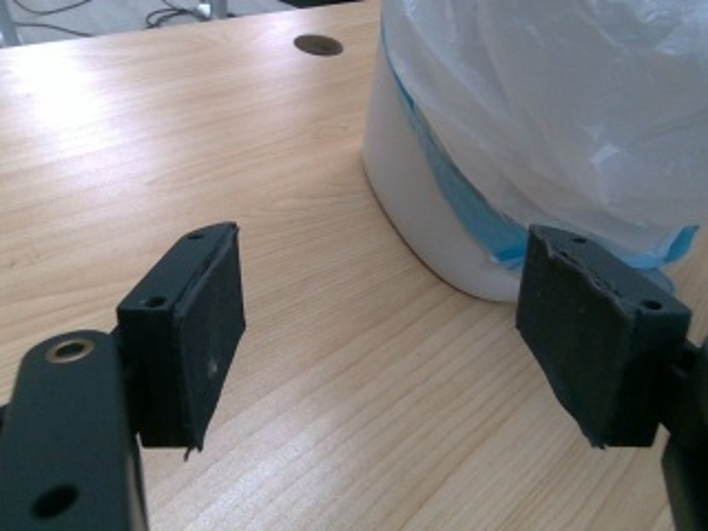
Tell me the distance from the viewpoint to pixel (40, 379).
6.6 cm
Which object, pixel (644, 206) or pixel (339, 228), has more distance to the camera?
Pixel (339, 228)
Guess how far pixel (78, 151) is from the lens.
30.3 cm
Measure how far pixel (366, 290) and pixel (40, 379) are from each other.
20.3 cm
